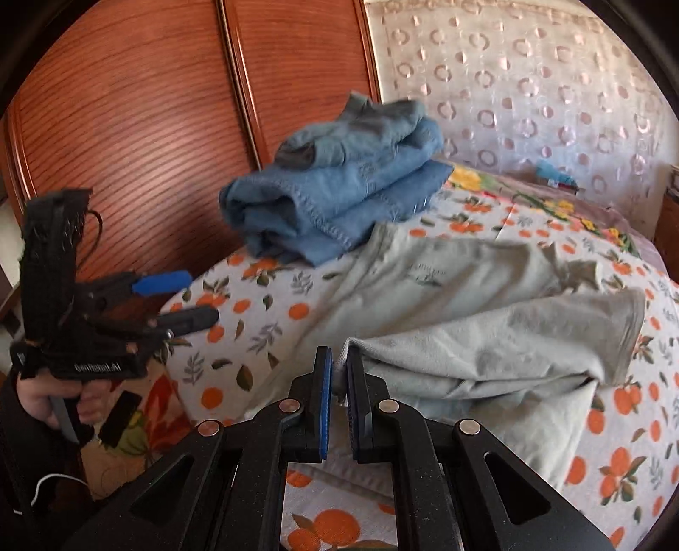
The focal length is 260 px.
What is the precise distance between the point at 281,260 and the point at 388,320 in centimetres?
14.7

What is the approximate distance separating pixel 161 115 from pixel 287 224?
2.027 feet

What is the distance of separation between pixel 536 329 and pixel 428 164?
27.2 cm

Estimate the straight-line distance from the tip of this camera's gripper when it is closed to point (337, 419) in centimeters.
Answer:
3.4

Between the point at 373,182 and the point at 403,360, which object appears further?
the point at 373,182

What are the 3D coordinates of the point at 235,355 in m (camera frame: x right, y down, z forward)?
(-0.076, 0.050, 0.186)

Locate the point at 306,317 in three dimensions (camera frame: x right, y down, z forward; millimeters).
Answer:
(-24, 22, 207)

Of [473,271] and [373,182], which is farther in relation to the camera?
[373,182]

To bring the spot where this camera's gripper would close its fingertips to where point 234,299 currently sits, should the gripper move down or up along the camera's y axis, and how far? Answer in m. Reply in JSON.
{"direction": "up", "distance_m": 0.027}

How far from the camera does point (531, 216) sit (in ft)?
0.85

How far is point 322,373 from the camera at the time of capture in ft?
0.29

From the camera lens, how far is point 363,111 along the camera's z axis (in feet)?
0.98

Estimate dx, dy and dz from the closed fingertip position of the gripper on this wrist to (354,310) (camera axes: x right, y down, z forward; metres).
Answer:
(0.011, -0.022, 0.058)

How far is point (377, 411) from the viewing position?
72mm

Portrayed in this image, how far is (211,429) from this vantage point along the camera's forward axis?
2.37 inches

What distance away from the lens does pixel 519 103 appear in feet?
3.72

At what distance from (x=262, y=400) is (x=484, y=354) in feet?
0.42

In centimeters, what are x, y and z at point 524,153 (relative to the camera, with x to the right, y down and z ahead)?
(132.6, -95.8, 133.6)

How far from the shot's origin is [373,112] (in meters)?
0.29

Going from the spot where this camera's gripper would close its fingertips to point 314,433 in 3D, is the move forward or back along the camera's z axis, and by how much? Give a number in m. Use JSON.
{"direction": "back", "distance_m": 0.064}

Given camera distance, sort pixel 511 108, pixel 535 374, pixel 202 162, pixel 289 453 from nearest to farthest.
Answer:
1. pixel 289 453
2. pixel 535 374
3. pixel 202 162
4. pixel 511 108

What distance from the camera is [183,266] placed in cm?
71.1

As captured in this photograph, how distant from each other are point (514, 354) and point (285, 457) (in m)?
0.13

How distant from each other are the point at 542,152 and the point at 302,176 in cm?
195.1

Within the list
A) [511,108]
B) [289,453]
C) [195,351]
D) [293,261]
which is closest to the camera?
[289,453]

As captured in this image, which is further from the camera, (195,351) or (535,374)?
(195,351)

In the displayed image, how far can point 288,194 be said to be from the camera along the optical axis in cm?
24.1
